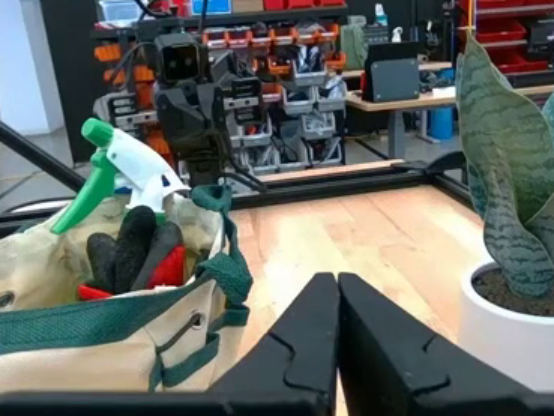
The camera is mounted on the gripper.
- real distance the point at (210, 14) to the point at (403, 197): 1.66 m
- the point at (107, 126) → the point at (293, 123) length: 2.05 m
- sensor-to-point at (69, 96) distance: 4.19 m
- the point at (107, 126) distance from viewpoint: 0.31 m
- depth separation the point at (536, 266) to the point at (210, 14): 1.80 m
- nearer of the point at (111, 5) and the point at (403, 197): The point at (403, 197)
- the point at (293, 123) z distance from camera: 2.32 m
